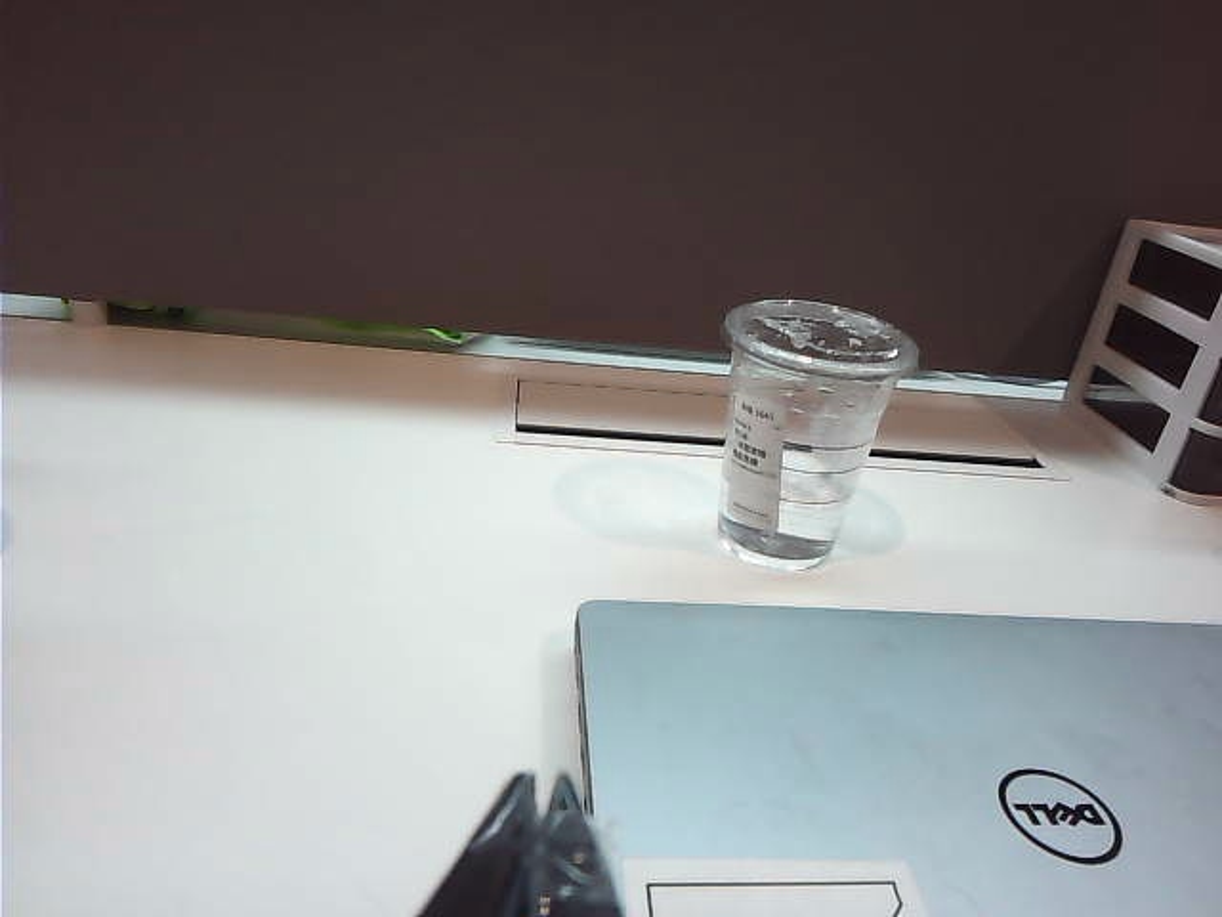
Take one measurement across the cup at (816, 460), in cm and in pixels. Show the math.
Physical span ≈ 13.6 cm
Endpoints: (814, 563), (821, 303)
Span in the image = √((821 - 814)² + (563 - 303)²) = 260 px
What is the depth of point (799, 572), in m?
0.46
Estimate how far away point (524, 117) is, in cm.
59.6
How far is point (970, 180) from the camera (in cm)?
63.7
